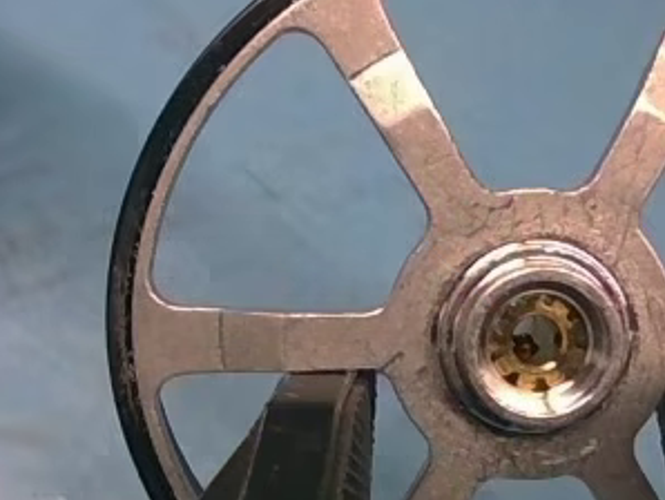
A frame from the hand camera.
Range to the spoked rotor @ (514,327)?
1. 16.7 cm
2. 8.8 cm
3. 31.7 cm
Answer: 2
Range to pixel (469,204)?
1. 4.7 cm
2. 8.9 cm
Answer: 2
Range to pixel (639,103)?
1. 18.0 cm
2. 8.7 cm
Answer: 2
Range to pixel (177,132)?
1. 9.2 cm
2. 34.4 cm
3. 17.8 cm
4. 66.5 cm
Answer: 1
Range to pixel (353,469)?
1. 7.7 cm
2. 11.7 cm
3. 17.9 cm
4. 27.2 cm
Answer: 1
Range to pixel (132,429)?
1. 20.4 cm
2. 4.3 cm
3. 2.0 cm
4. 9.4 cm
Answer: 4
